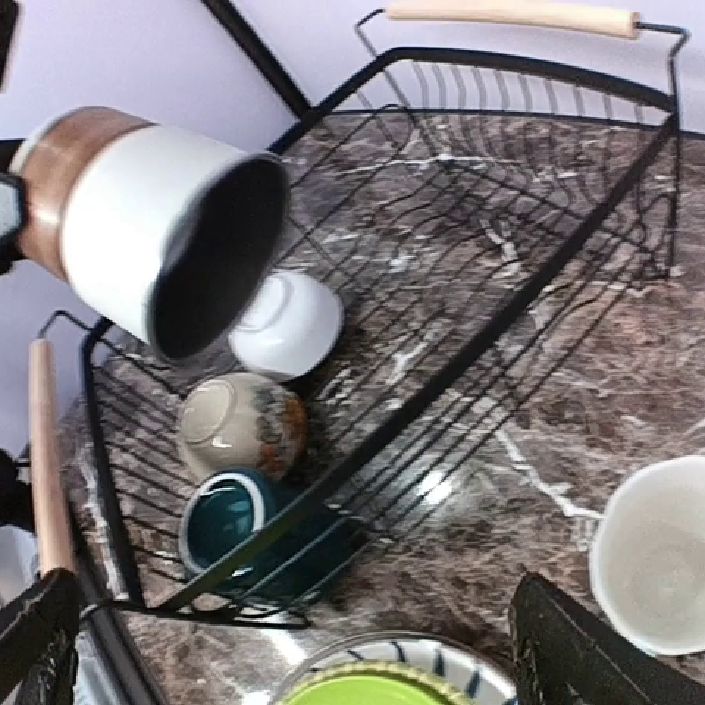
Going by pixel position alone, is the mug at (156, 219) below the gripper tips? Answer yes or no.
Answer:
No
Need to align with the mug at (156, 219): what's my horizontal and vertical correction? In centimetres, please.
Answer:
3.9 cm to the left; 6.4 cm up
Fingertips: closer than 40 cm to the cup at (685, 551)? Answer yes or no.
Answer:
Yes
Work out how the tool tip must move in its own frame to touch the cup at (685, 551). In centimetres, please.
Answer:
22.7 cm to the right; 11.0 cm down; 8.5 cm forward
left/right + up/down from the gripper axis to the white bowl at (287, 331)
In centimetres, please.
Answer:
0.8 cm to the left; 8.1 cm down
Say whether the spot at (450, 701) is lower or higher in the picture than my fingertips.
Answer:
Lower
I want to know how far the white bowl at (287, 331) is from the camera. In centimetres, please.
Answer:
43.2 cm
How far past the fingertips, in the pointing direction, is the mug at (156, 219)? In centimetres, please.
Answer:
7.3 cm
